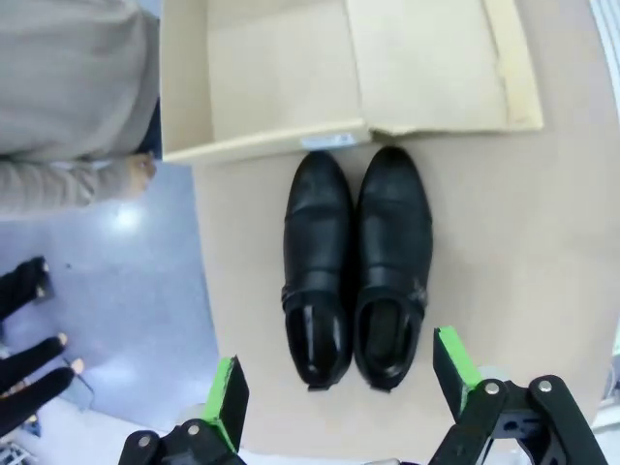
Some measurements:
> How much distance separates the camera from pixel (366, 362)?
14.4 in
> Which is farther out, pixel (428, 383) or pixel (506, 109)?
Pixel (428, 383)
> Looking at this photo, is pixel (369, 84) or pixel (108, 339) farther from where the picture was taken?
Pixel (108, 339)
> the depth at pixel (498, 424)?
3.4 in
